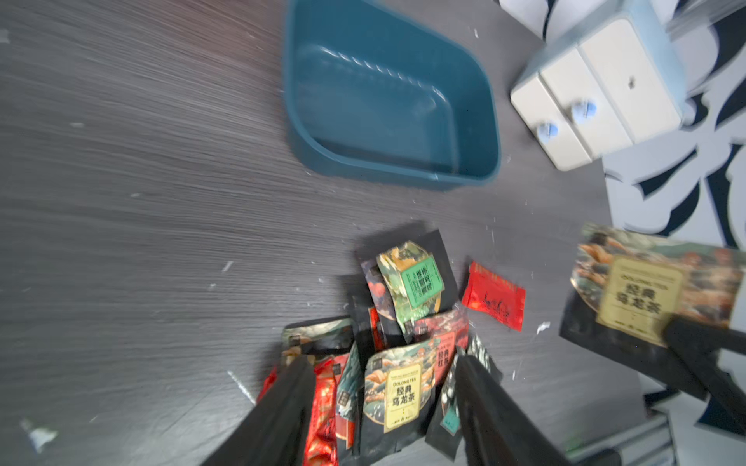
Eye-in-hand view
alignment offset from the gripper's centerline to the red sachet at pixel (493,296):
15.0 centimeters to the right and 13.9 centimeters down
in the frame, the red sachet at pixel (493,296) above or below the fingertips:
above
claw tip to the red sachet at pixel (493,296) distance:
28.5 centimeters
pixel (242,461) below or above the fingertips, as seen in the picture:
below
